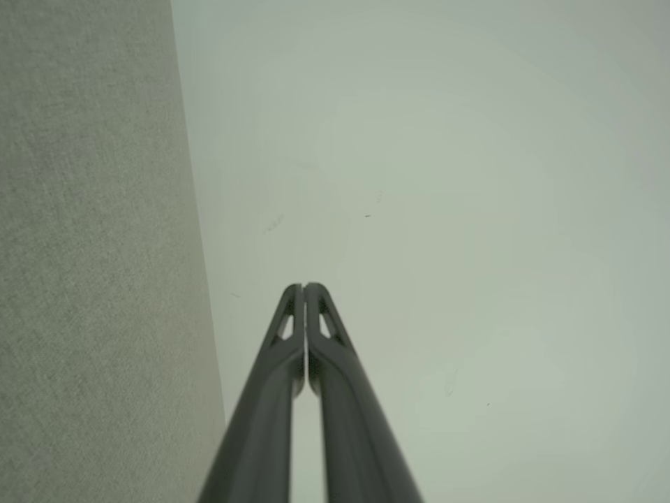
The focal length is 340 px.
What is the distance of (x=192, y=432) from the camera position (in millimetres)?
344

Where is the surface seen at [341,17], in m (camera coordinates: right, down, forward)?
(0.009, -0.337, 0.500)

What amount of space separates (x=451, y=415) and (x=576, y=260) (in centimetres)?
44.6

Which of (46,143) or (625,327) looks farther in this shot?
(625,327)

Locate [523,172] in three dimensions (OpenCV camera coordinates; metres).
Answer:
(0.316, -0.134, 0.609)

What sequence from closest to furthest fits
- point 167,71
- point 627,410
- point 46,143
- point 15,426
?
point 15,426 < point 46,143 < point 167,71 < point 627,410

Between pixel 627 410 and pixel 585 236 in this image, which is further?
pixel 627 410

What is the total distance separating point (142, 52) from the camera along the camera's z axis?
0.25 m

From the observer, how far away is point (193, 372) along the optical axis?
34.9cm

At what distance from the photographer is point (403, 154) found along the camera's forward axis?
1.946ft

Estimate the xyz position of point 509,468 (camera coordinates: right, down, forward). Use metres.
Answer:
(0.460, 0.570, 0.899)

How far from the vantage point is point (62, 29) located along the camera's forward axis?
158 mm

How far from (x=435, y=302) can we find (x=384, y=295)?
10.4 cm

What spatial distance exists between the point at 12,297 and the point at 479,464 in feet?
3.57

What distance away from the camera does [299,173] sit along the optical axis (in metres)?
0.59

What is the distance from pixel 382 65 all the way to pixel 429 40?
0.07 m

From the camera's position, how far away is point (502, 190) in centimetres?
62.1

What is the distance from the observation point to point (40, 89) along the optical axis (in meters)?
0.14

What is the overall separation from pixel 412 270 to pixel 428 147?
0.754 ft

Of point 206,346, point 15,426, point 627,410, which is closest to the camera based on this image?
point 15,426

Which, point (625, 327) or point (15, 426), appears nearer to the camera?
point (15, 426)

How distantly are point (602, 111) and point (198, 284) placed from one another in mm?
650

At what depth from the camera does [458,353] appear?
761 mm
